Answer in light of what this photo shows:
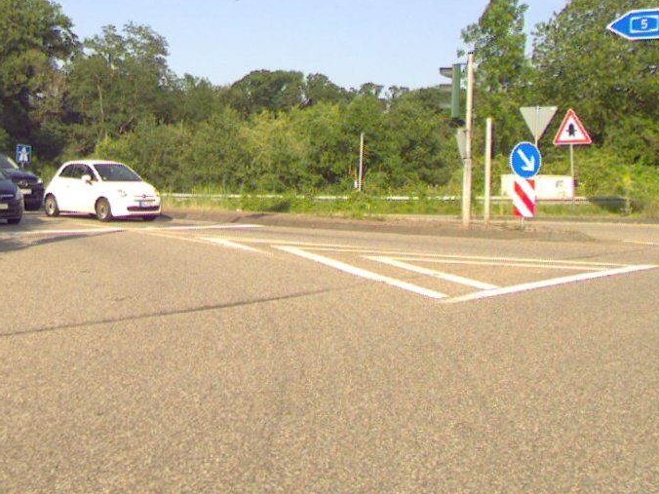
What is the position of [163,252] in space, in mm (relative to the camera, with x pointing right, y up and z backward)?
(-2531, -122, -14905)

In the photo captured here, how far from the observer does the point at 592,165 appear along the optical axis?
43.1 metres

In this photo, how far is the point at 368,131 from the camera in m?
66.3

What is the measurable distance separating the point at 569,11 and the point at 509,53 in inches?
283

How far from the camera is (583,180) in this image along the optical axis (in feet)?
143

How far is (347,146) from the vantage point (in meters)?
72.6

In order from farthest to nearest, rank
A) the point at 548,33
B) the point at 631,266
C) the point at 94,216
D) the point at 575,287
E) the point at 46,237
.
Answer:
1. the point at 548,33
2. the point at 94,216
3. the point at 46,237
4. the point at 631,266
5. the point at 575,287

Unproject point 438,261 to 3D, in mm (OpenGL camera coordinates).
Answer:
(1446, -181, -14715)

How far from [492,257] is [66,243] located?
673 cm

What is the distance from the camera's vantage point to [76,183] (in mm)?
23933

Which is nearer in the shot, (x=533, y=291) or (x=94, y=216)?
(x=533, y=291)

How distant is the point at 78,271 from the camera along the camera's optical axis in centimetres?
1231

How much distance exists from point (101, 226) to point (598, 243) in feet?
30.9

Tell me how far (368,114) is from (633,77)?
2143cm

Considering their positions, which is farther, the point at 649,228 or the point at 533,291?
the point at 649,228

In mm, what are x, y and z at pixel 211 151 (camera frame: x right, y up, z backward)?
(-9312, 7269, -77859)

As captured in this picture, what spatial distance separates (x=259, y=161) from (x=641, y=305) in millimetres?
67262

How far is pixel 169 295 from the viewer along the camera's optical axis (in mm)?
10619

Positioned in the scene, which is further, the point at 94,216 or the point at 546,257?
the point at 94,216

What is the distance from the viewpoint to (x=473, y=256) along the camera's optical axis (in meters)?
15.7

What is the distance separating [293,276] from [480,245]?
6359mm

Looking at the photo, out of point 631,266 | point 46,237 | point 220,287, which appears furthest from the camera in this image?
point 46,237

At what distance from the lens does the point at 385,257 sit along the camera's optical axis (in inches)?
597
